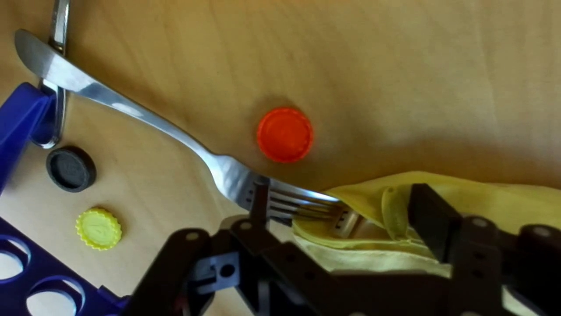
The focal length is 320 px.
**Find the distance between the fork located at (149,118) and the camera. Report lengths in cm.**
19.3cm.

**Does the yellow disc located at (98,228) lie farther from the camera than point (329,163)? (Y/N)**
Y.

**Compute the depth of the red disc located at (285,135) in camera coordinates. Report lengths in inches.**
7.1in.

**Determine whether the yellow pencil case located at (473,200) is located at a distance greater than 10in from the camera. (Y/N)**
N.

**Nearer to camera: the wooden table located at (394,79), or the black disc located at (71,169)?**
The wooden table.

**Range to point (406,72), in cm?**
16.2cm.

